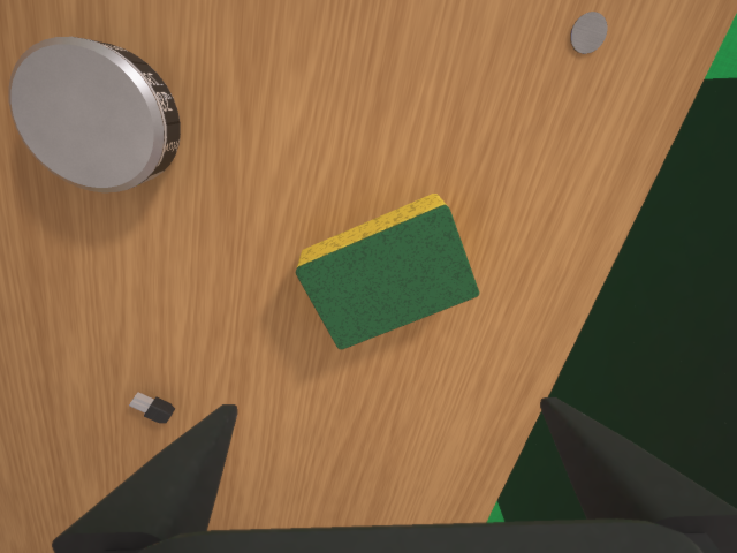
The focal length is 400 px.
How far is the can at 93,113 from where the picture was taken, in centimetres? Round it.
I'd estimate 23 cm.
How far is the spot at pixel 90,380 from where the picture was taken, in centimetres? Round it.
I'd estimate 35 cm.
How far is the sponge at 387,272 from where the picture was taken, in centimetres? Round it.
I'd estimate 28 cm.
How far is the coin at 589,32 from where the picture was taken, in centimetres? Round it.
I'd estimate 25 cm.
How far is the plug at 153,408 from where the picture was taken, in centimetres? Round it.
I'd estimate 35 cm.
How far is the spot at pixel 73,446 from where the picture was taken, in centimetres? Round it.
I'd estimate 38 cm.
